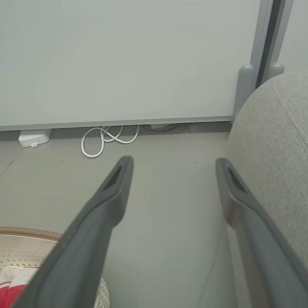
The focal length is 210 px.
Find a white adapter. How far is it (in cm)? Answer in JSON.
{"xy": [33, 137], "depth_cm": 72.8}
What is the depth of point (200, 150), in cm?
67.9
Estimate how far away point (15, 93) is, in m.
0.617
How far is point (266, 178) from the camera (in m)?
0.209
